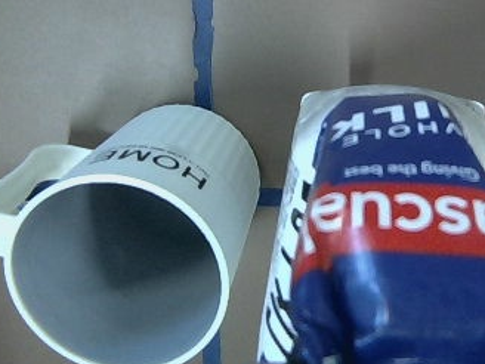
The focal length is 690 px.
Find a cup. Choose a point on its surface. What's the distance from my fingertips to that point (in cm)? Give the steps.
Where the fingertips would meet: pixel (386, 330), depth ≈ 16.0 cm
Cup: pixel (117, 237), depth ≈ 32.2 cm
Ahead = object depth − fingertip depth = 32.2 − 16.0 = 16.2 cm
Right of the fingertips ≈ -11.4 cm
Down from the fingertips ≈ 1.5 cm
Distance = √(ahead² + right² + down²) = √(16.2² + (-11.4)² + 1.5²) = 19.9 cm
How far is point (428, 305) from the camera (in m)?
0.12
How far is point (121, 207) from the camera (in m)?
0.33
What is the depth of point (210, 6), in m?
0.32
